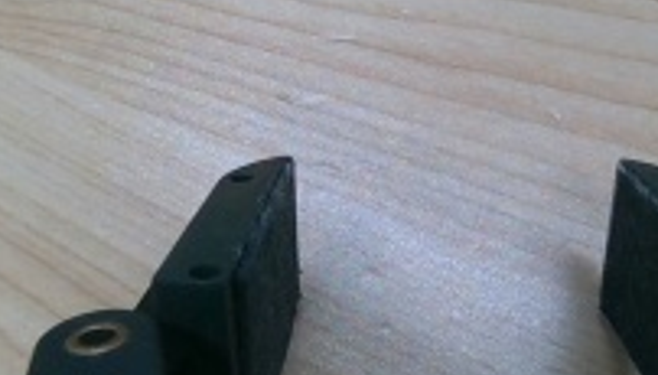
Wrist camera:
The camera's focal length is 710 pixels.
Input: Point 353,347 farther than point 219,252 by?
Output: approx. 4 centimetres
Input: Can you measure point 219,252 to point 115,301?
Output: approx. 5 centimetres
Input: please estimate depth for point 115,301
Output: approx. 11 centimetres
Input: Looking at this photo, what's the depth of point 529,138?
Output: approx. 12 centimetres
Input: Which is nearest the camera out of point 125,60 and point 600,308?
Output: point 600,308
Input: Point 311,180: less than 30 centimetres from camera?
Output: yes
